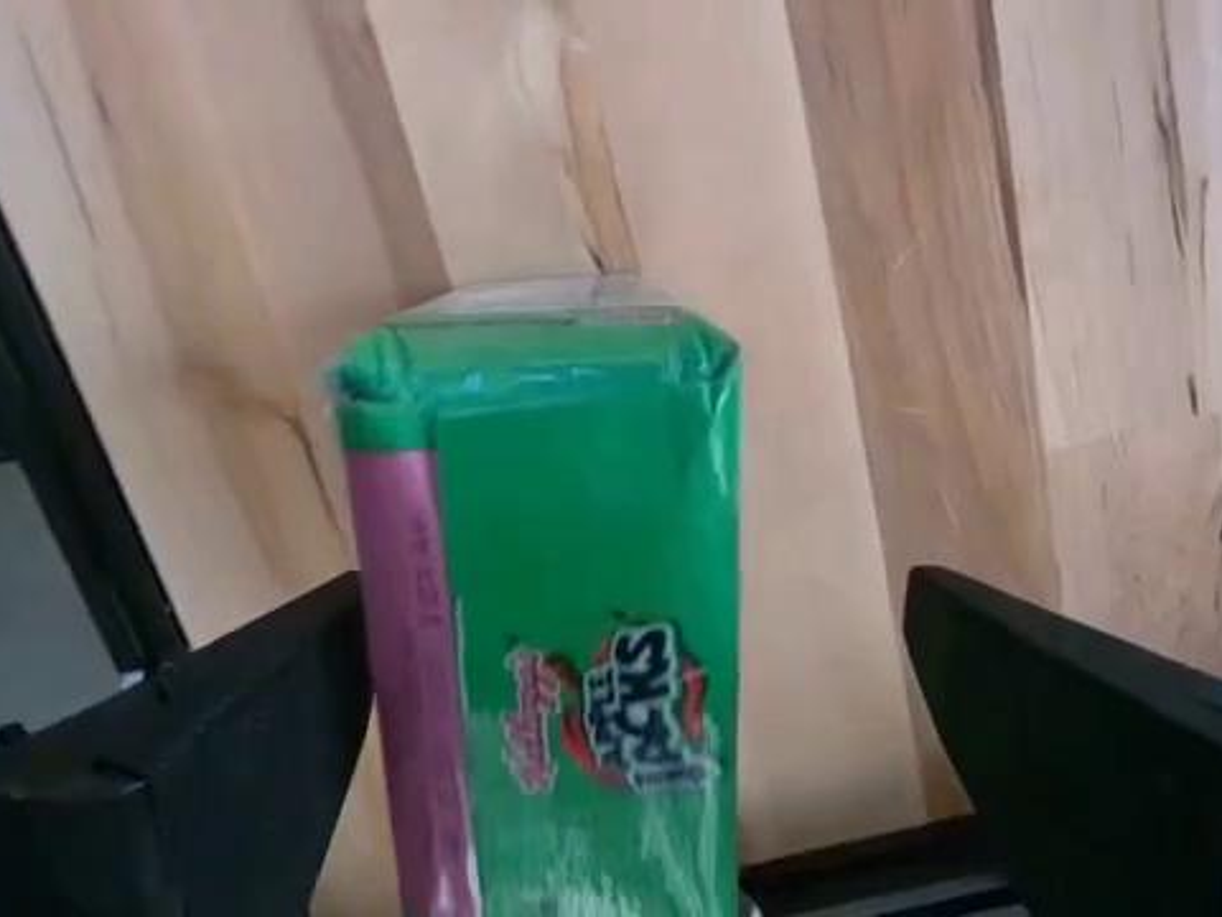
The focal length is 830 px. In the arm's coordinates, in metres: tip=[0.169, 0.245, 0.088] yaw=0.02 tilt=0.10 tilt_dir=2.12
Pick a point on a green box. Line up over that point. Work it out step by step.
Green box: pixel (561, 666)
Going straight down, the gripper lands at: (657, 601)
Gap right in the image ~ -0.011 m
Gap up in the image ~ 0.005 m, ignoring height (the point only appears below the landing spot because of the viewpoint)
Image right, in the arm's axes = (cos(yaw), sin(yaw)) = (cos(0.02), sin(0.02)) = (1.000, 0.020)
Image up, in the arm's axes = (-sin(yaw), cos(yaw)) = (-0.020, 1.000)
Move = gap right * image right + gap up * image up = -0.011 * (1.000, 0.020) + 0.005 * (-0.020, 1.000) = (-0.011, 0.005) m
Goal = tip + move = (0.169, 0.245) + (-0.011, 0.005) = (0.158, 0.250) m
Length of the move = sqrt((-0.011)**2 + 0.005**2) = 0.012 m
Lined up before the move (within 0.02 m)? 0.012 < 0.02, so yes
